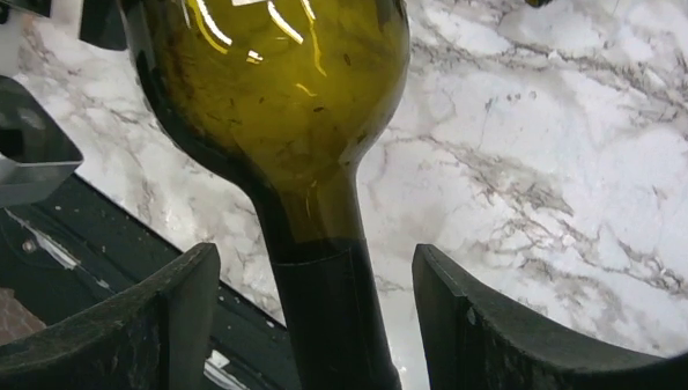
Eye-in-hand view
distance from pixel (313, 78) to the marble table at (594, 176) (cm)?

35.8 centimetres or so.

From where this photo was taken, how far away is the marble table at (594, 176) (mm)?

400 millimetres or so.

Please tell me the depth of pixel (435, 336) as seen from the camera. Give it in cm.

Depth: 12.3 centimetres.

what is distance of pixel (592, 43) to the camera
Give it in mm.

It's roughly 408 millimetres from the lens.

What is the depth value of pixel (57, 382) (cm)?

About 6.2 centimetres.

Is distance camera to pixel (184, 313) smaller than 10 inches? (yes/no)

yes

